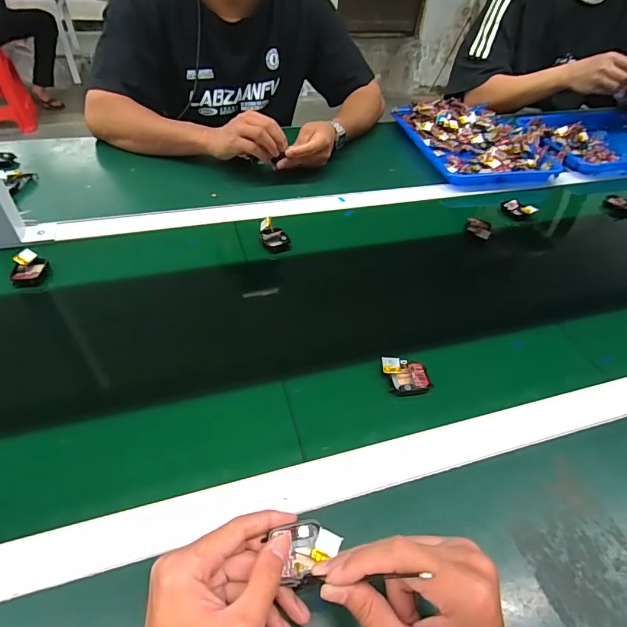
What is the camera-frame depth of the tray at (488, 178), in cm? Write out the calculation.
Opposite edges: (391, 110), (563, 171)
True size across the view ≈ 38.9 cm
Size in the image = √((563 − 391)² + (171 − 110)²) = 182 px
Focal length ≈ 410 px
Depth = focal length × true size / size in the image = 410 × 38.9 / 182 = 87.6 cm
